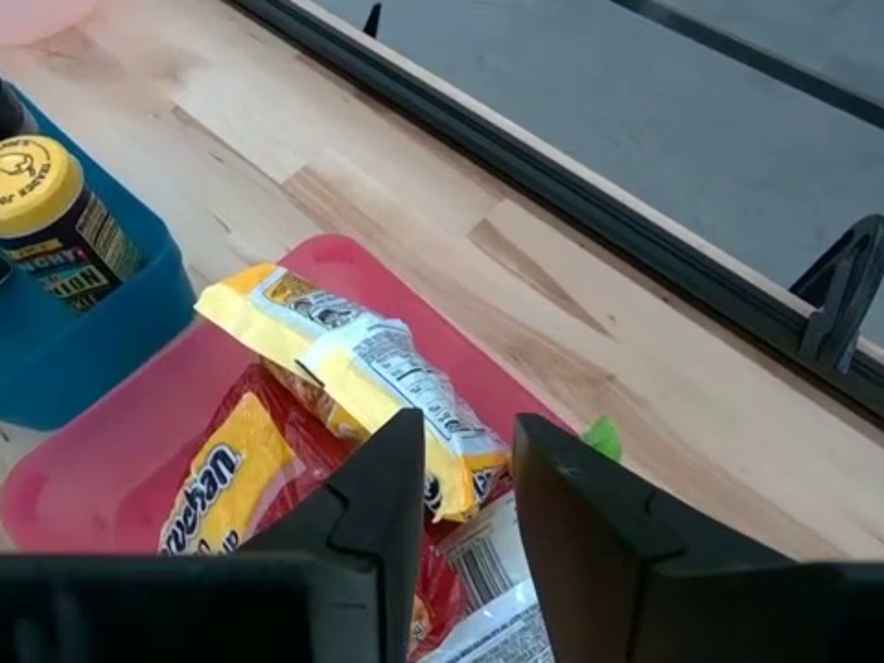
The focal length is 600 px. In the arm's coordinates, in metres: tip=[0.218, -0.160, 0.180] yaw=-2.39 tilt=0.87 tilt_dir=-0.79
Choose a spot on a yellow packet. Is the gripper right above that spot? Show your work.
Yellow packet: pixel (360, 360)
Spot straight below the gripper: (459, 538)
Gap right in the picture ≈ -0.031 m
Gap up in the picture ≈ 0.053 m
Picture right, in the arm's axes = (cos(yaw), sin(yaw)) = (cos(-2.39), sin(-2.39)) = (-0.731, -0.683)
Picture up, in the arm's axes = (-sin(yaw), cos(yaw)) = (0.683, -0.731)
Move = gap right × picture right + gap up × picture up = -0.031 × (-0.731, -0.683) + 0.053 × (0.683, -0.731) = (0.059, -0.018) m
Goal = tip + move = (0.218, -0.160) + (0.059, -0.018) = (0.277, -0.178) m
Distance to move = √(0.059² + (-0.018)²) = 0.062 m
Lined up (within 0.02 m)? 0.062 ≥ 0.02, so no
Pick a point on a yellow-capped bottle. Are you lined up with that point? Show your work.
Yellow-capped bottle: pixel (28, 203)
Spot straight below the gripper: (459, 538)
Gap right in the picture ≈ -0.176 m
Gap up in the picture ≈ 0.131 m
Picture right, in the arm's axes = (cos(yaw), sin(yaw)) = (cos(-2.39), sin(-2.39)) = (-0.731, -0.683)
Picture up, in the arm's axes = (-sin(yaw), cos(yaw)) = (0.683, -0.731)
Move = gap right × picture right + gap up × picture up = -0.176 × (-0.731, -0.683) + 0.131 × (0.683, -0.731) = (0.218, 0.024) m
Goal = tip + move = (0.218, -0.160) + (0.218, 0.024) = (0.436, -0.136) m
Distance to move = √(0.218² + 0.024²) = 0.219 m
Lined up (within 0.02 m)? 0.219 ≥ 0.02, so no
